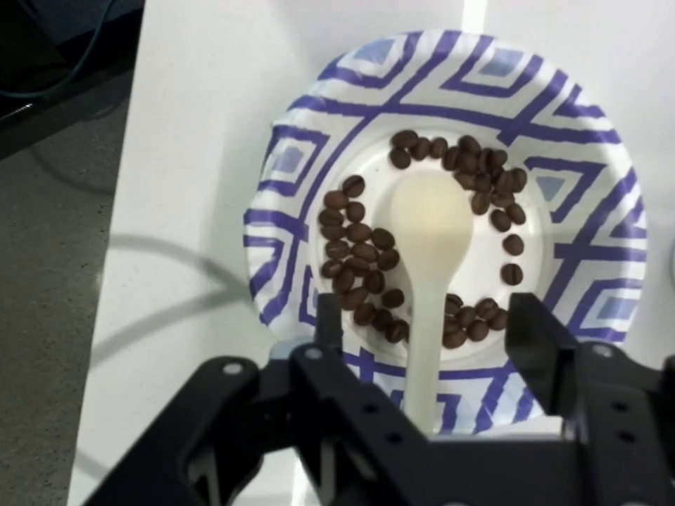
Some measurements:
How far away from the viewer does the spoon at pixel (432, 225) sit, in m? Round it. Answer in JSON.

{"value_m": 0.20}

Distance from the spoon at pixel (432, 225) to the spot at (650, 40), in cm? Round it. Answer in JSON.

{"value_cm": 14}

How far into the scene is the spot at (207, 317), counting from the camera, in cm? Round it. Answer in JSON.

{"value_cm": 21}

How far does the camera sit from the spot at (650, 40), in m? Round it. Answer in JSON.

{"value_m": 0.24}

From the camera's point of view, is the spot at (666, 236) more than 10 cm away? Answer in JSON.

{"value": true}

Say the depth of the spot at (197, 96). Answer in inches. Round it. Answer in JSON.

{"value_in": 8}

